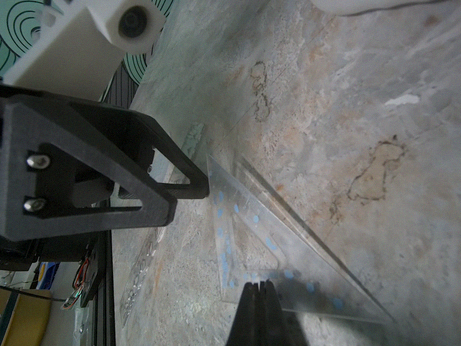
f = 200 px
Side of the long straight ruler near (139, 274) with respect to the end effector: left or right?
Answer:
left
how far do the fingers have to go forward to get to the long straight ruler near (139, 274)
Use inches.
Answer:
3.2
